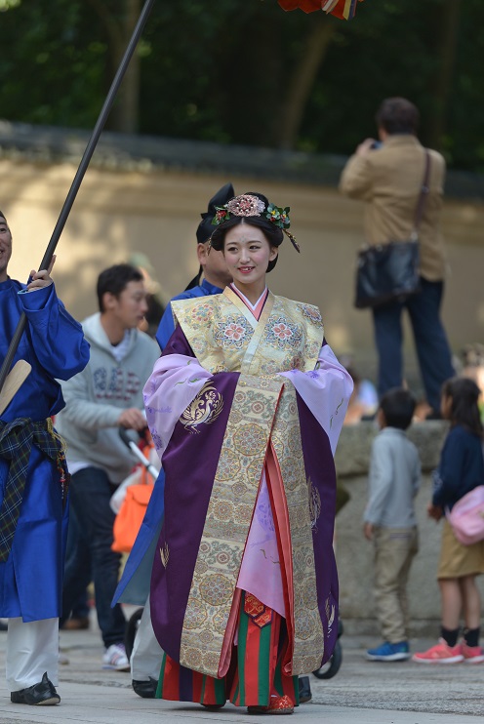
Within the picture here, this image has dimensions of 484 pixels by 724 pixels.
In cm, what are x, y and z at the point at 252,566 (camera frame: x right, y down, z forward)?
(3, 67, 996)

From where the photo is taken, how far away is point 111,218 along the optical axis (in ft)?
93.4

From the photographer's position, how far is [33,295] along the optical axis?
10.4m

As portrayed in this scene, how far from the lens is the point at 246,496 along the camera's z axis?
10.1 metres

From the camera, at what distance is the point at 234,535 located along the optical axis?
10.0 meters

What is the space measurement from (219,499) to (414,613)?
25.0 feet

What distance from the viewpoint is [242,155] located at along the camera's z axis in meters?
29.9

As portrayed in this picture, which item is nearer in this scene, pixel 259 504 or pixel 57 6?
pixel 259 504

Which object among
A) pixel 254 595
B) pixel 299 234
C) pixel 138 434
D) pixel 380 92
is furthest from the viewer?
pixel 380 92

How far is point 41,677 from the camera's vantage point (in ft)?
34.6

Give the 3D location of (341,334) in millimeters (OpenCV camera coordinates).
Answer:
(1018, -286, 31056)

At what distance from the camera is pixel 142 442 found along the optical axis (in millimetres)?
14186

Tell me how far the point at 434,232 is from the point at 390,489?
3.15 m

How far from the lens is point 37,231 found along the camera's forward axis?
89.7 ft

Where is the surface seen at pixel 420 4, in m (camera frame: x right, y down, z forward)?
(2.08, -4.19, 35.36)

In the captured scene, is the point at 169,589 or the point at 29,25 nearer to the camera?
the point at 169,589

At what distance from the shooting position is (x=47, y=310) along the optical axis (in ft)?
34.3

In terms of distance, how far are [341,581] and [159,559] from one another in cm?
740

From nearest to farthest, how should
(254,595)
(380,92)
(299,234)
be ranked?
(254,595)
(299,234)
(380,92)

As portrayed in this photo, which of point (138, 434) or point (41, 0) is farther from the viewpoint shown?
point (41, 0)

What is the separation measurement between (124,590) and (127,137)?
18.0m

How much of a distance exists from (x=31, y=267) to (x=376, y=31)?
9804 millimetres

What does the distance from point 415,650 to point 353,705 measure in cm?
547
